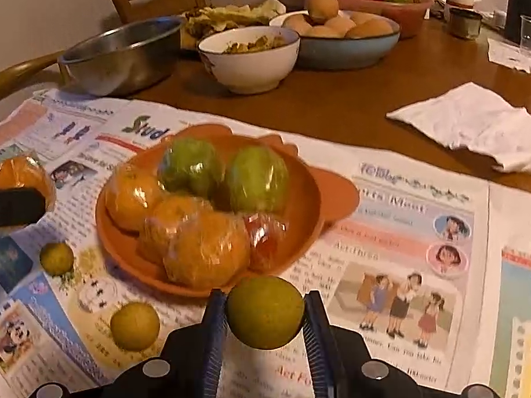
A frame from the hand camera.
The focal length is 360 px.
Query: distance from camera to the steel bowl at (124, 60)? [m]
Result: 0.372
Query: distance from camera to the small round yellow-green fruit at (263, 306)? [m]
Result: 0.109
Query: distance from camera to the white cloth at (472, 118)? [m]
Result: 0.314
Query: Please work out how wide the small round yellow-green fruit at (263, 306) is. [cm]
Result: 2.5
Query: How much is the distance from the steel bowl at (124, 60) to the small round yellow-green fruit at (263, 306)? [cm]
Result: 37.5
